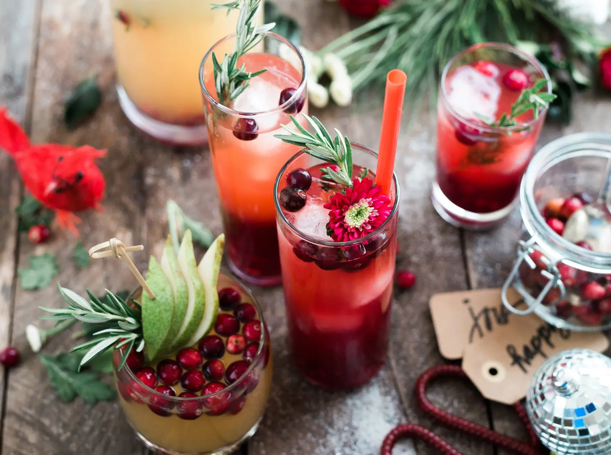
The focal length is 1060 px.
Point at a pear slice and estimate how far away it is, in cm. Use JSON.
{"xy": [191, 290], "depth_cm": 61.7}
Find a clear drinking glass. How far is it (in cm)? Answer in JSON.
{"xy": [253, 151], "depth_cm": 63.0}
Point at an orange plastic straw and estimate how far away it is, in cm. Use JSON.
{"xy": [390, 128], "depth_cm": 54.8}
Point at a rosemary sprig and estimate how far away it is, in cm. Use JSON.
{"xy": [107, 319], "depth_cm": 59.0}
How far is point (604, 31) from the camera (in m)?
0.828
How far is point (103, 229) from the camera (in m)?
0.742
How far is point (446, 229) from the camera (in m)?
0.745
